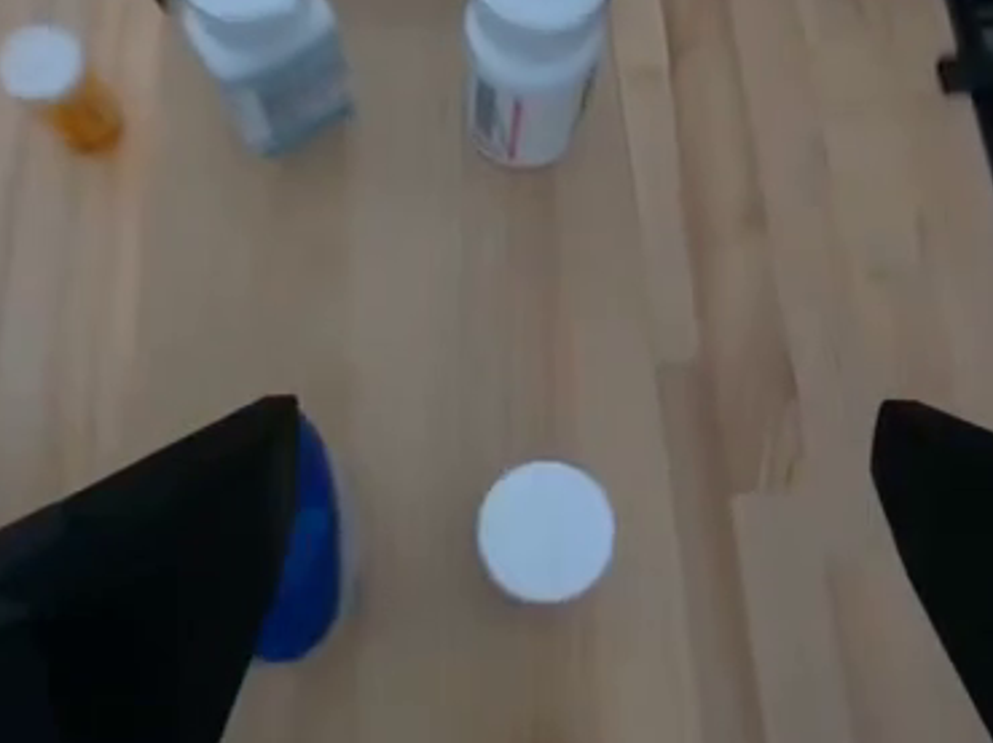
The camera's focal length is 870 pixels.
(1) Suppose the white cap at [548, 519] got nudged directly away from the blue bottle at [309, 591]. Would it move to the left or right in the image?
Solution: right
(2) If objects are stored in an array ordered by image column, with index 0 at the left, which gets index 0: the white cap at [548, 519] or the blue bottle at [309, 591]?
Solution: the blue bottle
